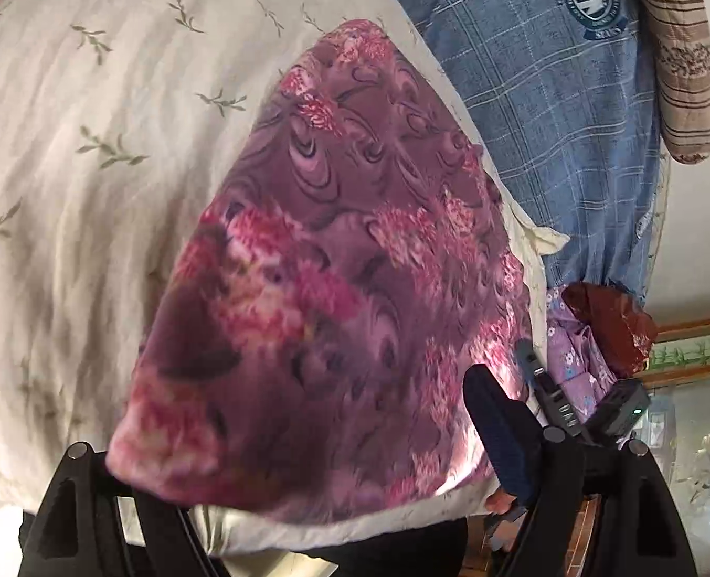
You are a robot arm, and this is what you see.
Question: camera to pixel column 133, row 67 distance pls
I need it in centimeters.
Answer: Approximately 9.2 centimeters.

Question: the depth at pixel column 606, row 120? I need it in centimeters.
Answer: Approximately 36.9 centimeters.

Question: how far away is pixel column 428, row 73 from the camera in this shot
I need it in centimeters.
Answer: Approximately 29.5 centimeters.

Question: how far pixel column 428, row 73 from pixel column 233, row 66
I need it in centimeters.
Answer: Approximately 25.3 centimeters.

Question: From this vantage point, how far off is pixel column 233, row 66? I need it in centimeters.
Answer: Approximately 13.0 centimeters.

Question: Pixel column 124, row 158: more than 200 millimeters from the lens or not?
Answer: No.

